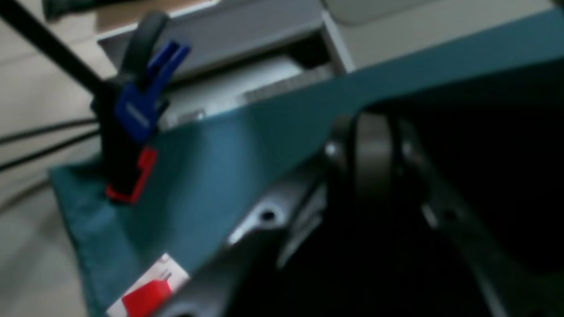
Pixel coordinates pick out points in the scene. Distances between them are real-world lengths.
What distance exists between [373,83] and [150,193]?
0.253m

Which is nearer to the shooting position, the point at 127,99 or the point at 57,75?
the point at 127,99

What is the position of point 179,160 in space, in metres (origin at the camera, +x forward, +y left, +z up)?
(0.471, 0.099, -0.003)

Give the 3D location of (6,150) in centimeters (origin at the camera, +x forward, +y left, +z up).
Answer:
(50.7, 27.3, 0.6)

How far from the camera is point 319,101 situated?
0.469m

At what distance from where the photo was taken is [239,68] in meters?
0.509

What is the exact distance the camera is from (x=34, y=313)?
1.443ft

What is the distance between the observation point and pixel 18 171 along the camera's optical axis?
49.6cm

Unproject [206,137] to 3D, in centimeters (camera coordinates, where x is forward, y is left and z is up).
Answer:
(47.6, 7.4, 2.1)

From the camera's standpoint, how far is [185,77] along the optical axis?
513mm

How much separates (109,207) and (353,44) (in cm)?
30.1

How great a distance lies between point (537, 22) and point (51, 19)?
0.545m

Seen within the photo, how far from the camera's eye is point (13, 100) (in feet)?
1.735

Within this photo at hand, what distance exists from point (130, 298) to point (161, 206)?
0.093m

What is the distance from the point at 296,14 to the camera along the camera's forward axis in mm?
494

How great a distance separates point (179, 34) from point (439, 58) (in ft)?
0.893

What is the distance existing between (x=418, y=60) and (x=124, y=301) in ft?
1.218

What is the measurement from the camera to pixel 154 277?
0.431 m

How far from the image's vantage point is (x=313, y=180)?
0.101 metres
